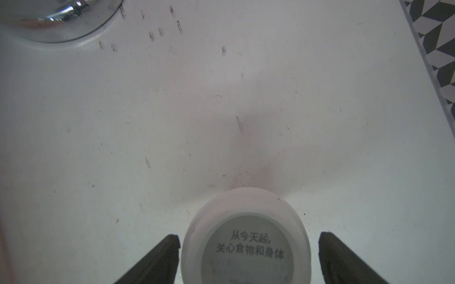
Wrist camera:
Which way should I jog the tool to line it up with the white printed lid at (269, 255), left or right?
right
